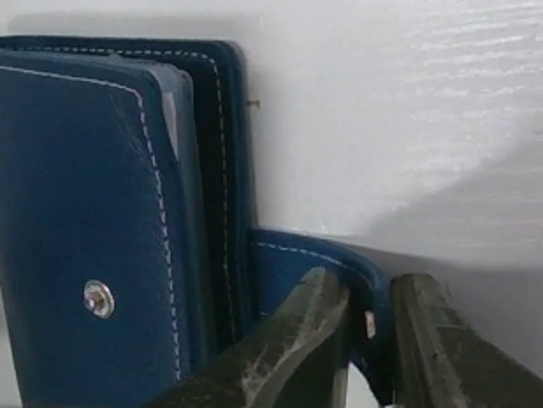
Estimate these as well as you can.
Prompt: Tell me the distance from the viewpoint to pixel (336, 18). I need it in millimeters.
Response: The depth is 145 mm.

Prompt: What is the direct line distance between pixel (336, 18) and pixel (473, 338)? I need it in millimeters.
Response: That's roughly 72 mm.

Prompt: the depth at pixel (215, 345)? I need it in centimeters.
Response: Estimated at 16.9 cm.

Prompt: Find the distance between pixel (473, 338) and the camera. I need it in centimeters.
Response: Close to 10.1 cm.

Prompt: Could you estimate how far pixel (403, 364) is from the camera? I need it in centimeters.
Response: 11.5 cm, roughly.

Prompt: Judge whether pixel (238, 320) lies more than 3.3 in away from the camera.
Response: Yes.

